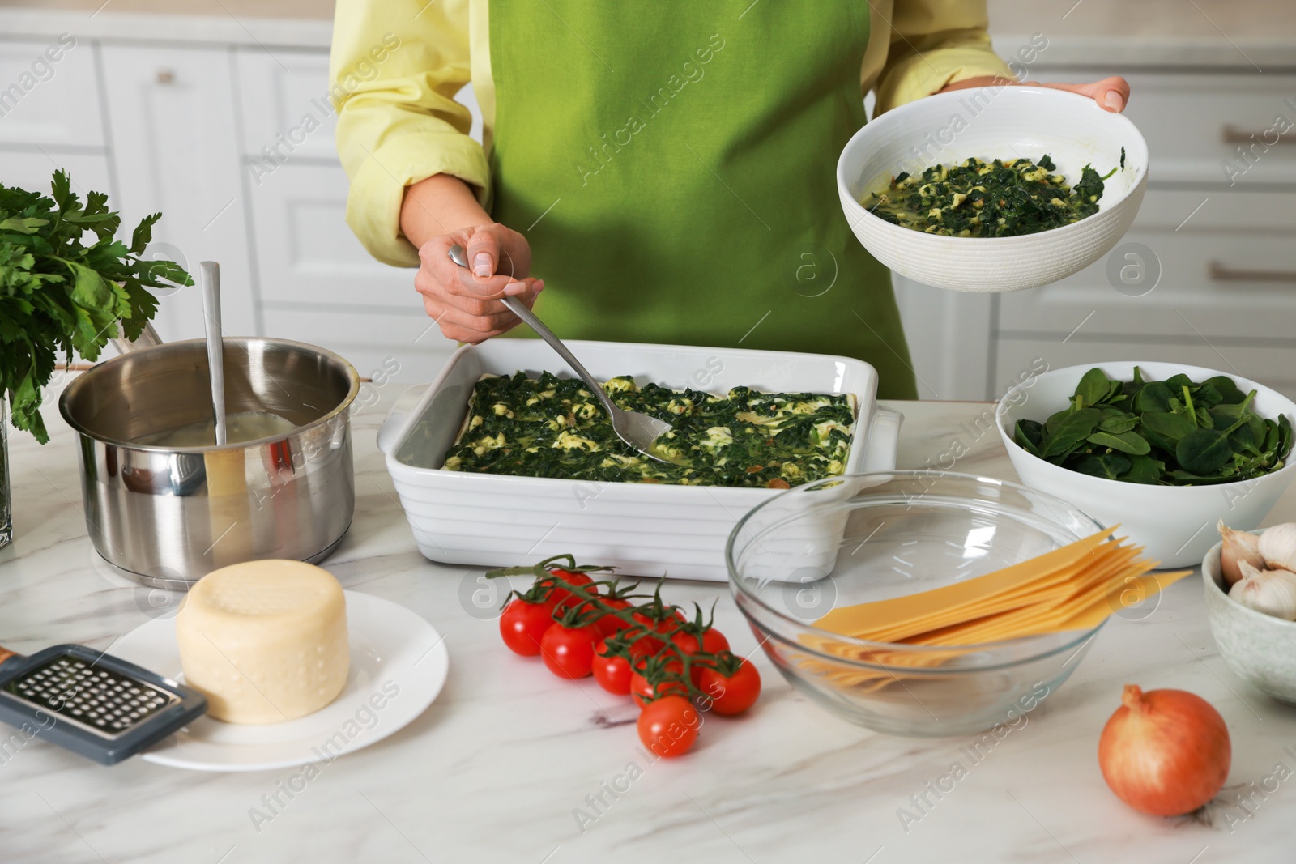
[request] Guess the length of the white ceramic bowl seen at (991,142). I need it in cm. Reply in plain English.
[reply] I'd put the white ceramic bowl seen at (991,142) at 21 cm.
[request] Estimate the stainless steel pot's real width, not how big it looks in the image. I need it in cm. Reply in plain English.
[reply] 17 cm, roughly.
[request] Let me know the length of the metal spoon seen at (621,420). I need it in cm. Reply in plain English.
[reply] Estimated 22 cm.
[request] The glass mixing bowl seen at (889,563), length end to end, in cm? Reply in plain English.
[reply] It measures roughly 23 cm.
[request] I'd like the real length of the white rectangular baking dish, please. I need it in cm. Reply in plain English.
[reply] 32 cm.
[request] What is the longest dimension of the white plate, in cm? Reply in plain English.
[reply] About 18 cm, I think.
